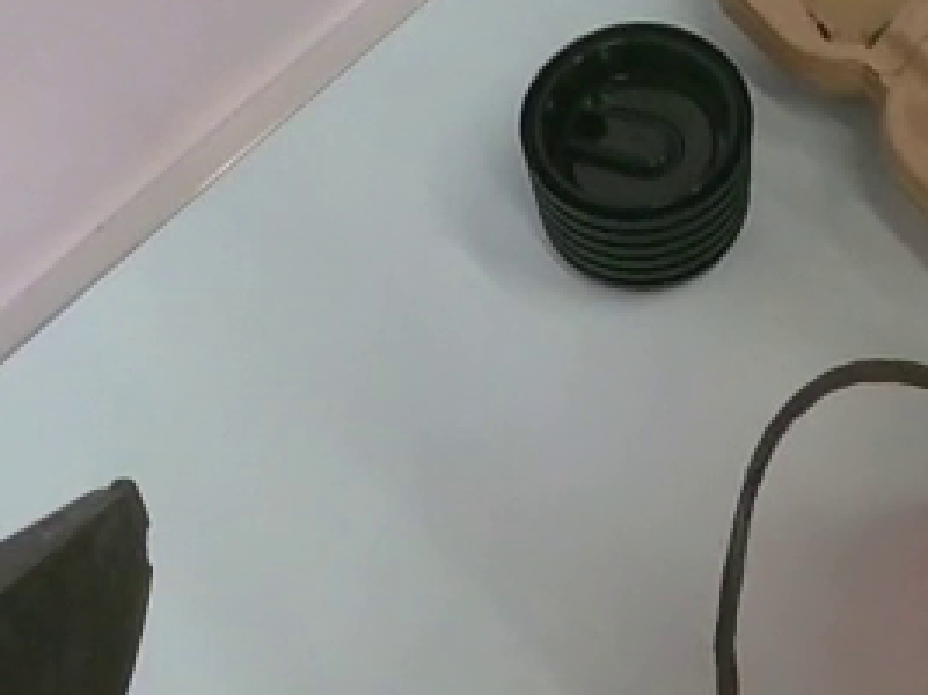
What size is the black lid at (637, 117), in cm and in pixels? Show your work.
Actual size ≈ 10.2 cm
Edges: (637, 26), (637, 283)
Apparent size = 283 - 26 = 257 px
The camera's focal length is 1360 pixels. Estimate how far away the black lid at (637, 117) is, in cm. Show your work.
Distance from the camera = focal length × actual size / apparent size = 1360 × 10.2 / 257 = 54.0 cm
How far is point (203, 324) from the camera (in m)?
0.611
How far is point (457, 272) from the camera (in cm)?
59.9
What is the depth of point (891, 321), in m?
0.557
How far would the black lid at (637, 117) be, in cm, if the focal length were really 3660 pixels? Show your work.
Distance from the camera = focal length × actual size / apparent size = 3660 × 10.2 / 257 = 145.3 cm
